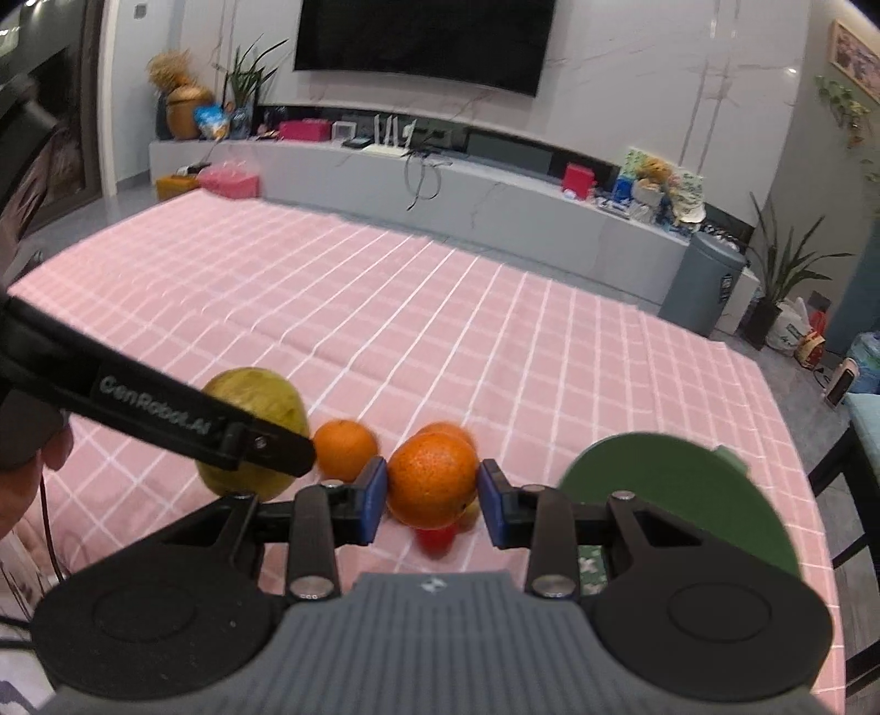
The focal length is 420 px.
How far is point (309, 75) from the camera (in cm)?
162.7
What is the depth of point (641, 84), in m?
1.240
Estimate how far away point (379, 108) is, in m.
1.668
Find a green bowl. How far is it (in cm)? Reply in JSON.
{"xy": [698, 485], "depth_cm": 23.4}
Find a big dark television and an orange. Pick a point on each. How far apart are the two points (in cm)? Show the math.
Big dark television: pixel (493, 43), depth ≈ 127.8 cm
Orange: pixel (346, 445), depth ≈ 25.4 cm
Offset in the image plane ≈ 142.9 cm
Depth offset = 127.8 - 25.4 = 102.4 cm
Straight-line distance = √(offset in the image plane² + depth offset²) = √(142.9² + 102.4²) = 175.8 cm
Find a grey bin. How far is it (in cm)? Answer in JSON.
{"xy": [710, 269], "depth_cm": 117.6}
